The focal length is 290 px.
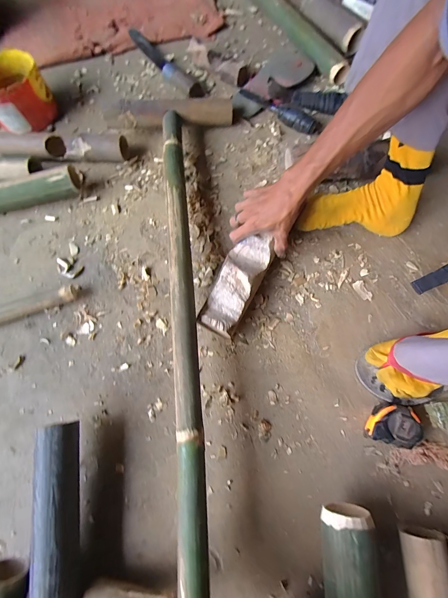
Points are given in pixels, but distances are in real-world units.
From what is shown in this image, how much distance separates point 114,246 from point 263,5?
731 mm

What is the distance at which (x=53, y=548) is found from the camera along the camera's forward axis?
1.148 feet

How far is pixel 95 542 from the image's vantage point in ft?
1.320

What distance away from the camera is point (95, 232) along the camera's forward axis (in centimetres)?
59.1

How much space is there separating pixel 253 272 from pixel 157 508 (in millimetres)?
383

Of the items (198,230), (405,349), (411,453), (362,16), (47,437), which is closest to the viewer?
(405,349)

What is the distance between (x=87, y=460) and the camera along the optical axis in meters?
0.446

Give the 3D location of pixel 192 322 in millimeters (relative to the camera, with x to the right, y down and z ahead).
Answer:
(-50, 38, 455)

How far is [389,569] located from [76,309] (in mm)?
621

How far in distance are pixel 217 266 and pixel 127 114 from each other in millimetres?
369

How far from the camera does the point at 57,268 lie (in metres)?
0.561

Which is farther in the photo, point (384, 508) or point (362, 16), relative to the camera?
point (362, 16)

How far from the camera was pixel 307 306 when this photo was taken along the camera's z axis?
52.6 centimetres

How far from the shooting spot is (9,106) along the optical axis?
0.632 meters

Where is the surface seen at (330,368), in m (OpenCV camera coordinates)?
(0.177, 0.117, 0.491)

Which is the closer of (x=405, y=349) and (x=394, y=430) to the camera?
(x=405, y=349)

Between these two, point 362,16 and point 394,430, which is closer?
point 394,430

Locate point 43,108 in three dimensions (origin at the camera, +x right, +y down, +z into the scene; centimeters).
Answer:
(-41.6, -43.7, 67.4)

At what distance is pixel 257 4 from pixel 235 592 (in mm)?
1200

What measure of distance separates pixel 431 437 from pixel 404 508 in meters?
0.110

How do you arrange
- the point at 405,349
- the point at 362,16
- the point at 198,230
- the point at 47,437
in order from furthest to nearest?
the point at 362,16 → the point at 198,230 → the point at 47,437 → the point at 405,349

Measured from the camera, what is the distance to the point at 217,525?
0.414 metres

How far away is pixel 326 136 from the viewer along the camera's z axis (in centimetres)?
37.7
